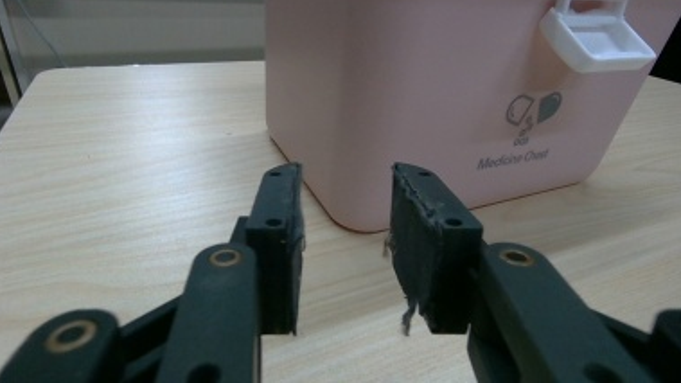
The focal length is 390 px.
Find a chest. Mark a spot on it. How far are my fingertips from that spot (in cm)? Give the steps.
Where the fingertips would meet: at (349, 193), depth ≈ 11.4 cm
Chest: at (421, 78), depth ≈ 16.3 cm
Forward = object depth - fingertip depth = 16.3 - 11.4 = 4.9 cm
Right of the fingertips ≈ 3.4 cm
Down from the fingertips ≈ -4.5 cm
Distance = √(forward² + right² + down²) = √(4.9² + 3.4² + (-4.5)²) = 7.5 cm
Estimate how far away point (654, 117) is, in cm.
45.1
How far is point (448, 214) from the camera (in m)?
0.077
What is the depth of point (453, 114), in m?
0.180
